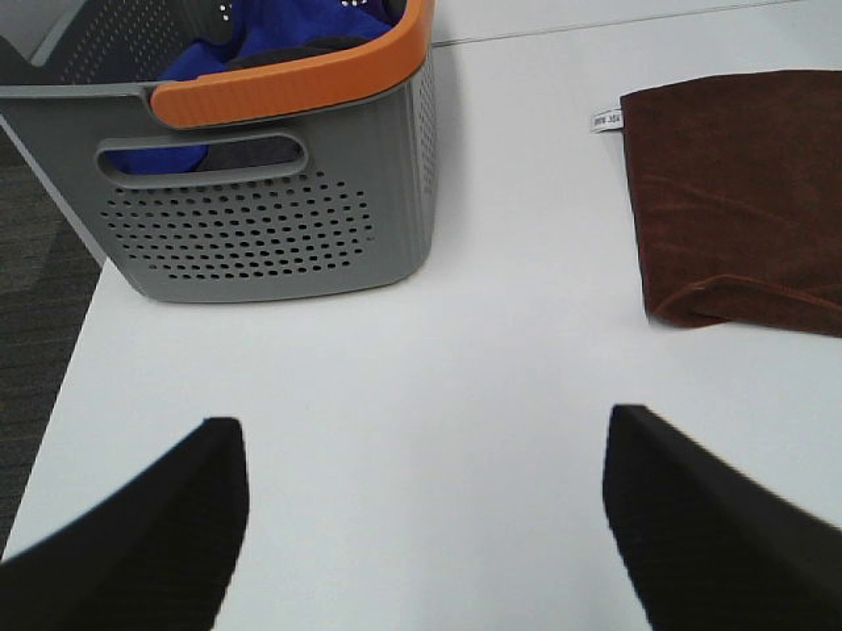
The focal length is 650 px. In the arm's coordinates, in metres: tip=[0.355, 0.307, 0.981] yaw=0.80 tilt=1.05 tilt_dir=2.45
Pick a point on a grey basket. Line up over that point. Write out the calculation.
Grey basket: pixel (334, 220)
Going straight down, the gripper lands: below the picture
Gap right in the picture ≈ -0.075 m
Gap up in the picture ≈ 0.248 m
Picture right, in the arm's axes = (cos(yaw), sin(yaw)) = (cos(0.80), sin(0.80)) = (0.697, 0.717)
Picture up, in the arm's axes = (-sin(yaw), cos(yaw)) = (-0.717, 0.697)
Move = gap right × picture right + gap up × picture up = -0.075 × (0.697, 0.717) + 0.248 × (-0.717, 0.697) = (-0.230, 0.119) m
New position = tip + move = (0.355, 0.307) + (-0.230, 0.119) = (0.125, 0.426) m
Length of the move = √((-0.230)² + 0.119²) = 0.259 m
Already lined up (within 0.02 m)? 0.259 ≥ 0.02, so no
